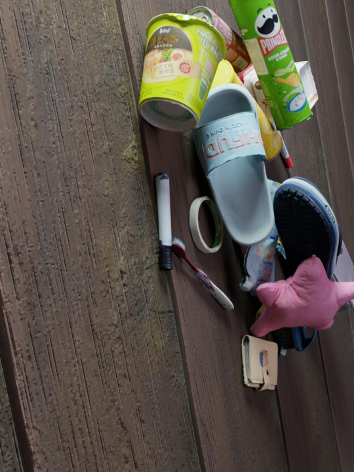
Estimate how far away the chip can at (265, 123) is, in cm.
101.0
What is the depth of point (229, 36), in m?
0.956
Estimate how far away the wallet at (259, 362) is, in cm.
101.5
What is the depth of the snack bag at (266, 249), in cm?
99.1
